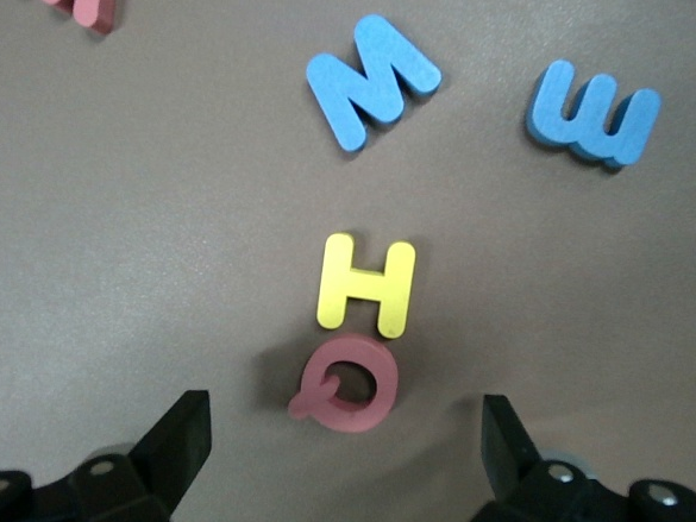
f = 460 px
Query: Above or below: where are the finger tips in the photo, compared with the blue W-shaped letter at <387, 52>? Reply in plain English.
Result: The finger tips appear below the blue W-shaped letter at <387, 52> in the photo.
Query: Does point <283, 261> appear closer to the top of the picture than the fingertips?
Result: Yes.
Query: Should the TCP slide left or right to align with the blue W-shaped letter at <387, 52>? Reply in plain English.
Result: The blue W-shaped letter at <387, 52> is positioned to the gripper's right.
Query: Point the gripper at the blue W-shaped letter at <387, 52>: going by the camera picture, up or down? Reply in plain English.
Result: The gripper, to aim squarely at the blue W-shaped letter at <387, 52>, must move in the image up.
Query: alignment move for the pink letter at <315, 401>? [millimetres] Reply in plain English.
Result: To point right at the pink letter at <315, 401>, I need to shift 10 mm left and 10 mm up.
